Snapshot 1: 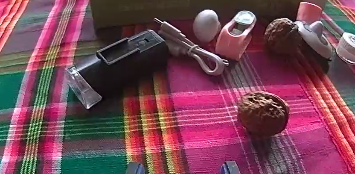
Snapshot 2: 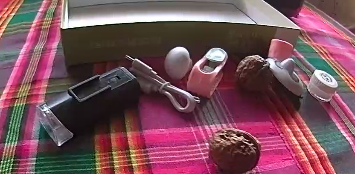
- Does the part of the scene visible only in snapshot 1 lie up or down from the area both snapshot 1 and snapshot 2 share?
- down
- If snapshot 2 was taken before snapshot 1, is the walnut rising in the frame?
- yes
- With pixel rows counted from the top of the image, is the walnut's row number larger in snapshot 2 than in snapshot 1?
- yes
